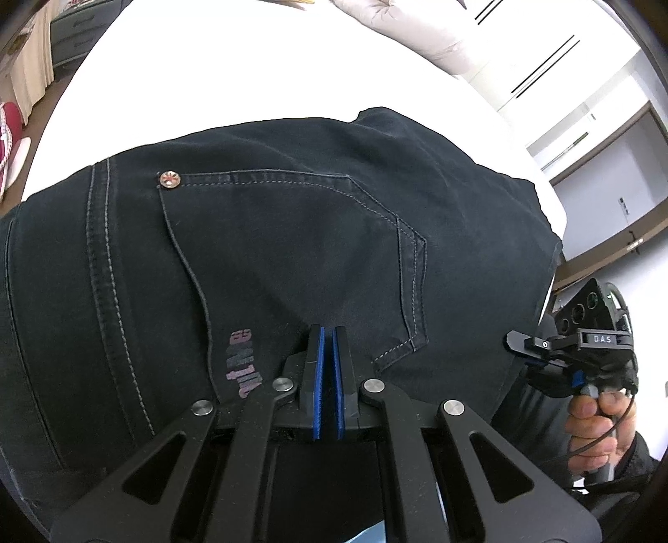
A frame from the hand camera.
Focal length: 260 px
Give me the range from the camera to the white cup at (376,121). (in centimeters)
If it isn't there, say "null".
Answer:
null
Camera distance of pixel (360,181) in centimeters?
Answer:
15.5 cm
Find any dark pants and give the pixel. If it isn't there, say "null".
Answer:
(272,233)
